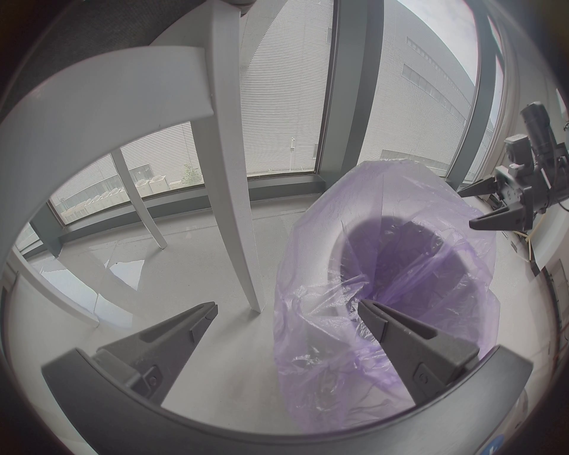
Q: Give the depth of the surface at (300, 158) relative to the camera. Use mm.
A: 594 mm
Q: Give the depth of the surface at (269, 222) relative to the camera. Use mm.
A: 523 mm
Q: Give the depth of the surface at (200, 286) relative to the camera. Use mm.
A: 347 mm
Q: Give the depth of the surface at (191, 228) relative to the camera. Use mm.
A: 483 mm
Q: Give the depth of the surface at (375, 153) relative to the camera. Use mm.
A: 656 mm
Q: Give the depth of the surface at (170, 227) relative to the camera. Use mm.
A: 480 mm
